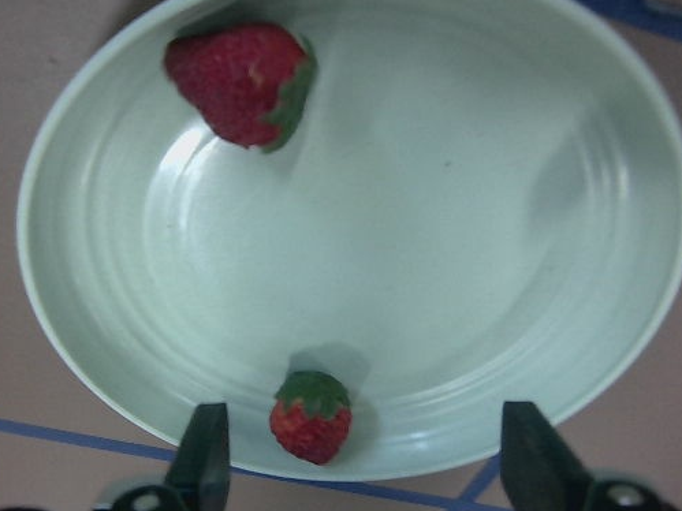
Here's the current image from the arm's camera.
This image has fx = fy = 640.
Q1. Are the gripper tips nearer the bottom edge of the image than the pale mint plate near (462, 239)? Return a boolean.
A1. True.

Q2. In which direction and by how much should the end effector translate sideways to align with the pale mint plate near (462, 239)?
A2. I'd say 3.4 cm right.

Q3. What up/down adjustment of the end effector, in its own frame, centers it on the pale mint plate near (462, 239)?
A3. You'd move 3.8 cm up.

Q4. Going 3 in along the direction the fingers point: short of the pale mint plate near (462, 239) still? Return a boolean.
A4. False

